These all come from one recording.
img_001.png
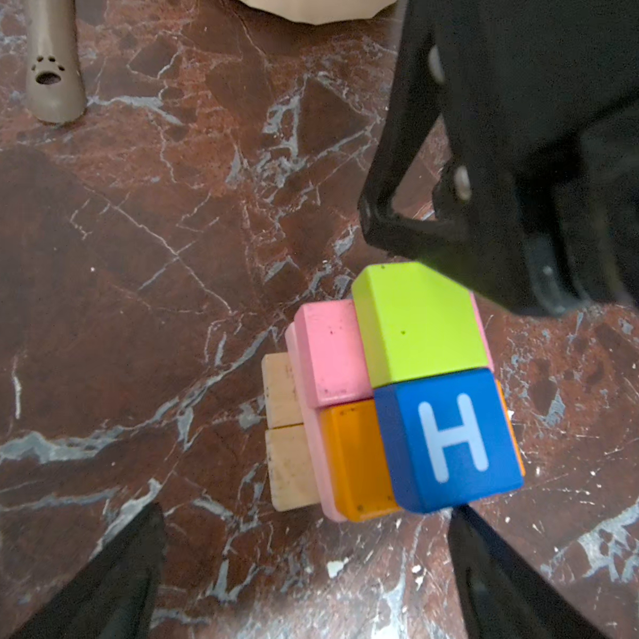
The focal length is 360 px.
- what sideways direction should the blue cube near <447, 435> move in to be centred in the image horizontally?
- left
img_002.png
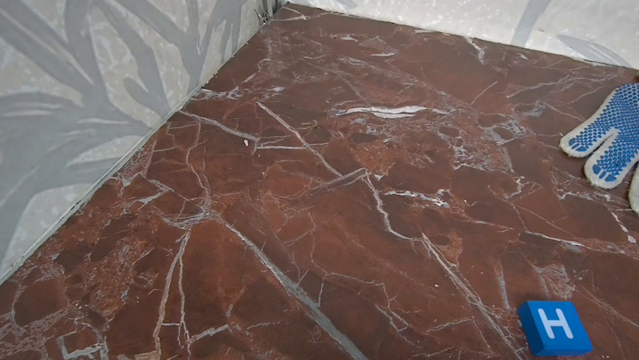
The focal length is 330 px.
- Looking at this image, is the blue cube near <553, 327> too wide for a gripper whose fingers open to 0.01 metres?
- yes
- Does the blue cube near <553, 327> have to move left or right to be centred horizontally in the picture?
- left
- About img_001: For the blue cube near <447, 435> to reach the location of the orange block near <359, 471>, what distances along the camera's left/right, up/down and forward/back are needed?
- 0.021 metres to the left, 0.012 metres down, 0.008 metres forward
